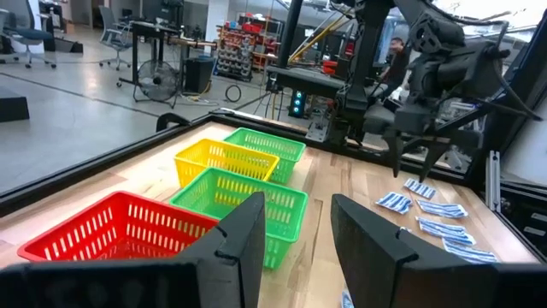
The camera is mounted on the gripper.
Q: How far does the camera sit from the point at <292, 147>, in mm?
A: 612
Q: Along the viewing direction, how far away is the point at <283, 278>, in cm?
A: 33.2
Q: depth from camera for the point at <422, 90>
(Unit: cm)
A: 44.5
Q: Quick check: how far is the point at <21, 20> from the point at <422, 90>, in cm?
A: 461.4
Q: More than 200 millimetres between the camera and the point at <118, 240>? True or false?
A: true
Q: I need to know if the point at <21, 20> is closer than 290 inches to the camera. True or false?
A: true
